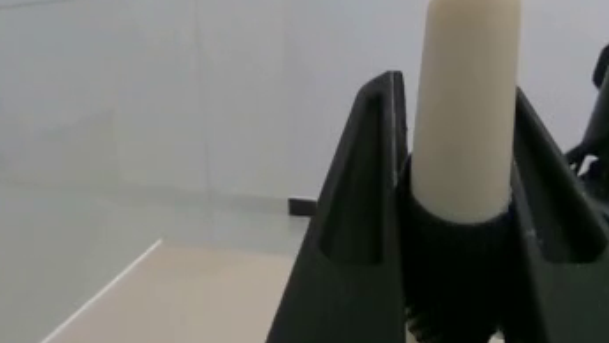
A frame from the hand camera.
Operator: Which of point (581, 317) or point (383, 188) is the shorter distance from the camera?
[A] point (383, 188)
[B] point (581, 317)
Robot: B
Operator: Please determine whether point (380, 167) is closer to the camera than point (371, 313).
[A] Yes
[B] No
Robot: B
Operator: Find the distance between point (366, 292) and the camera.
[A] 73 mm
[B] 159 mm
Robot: A
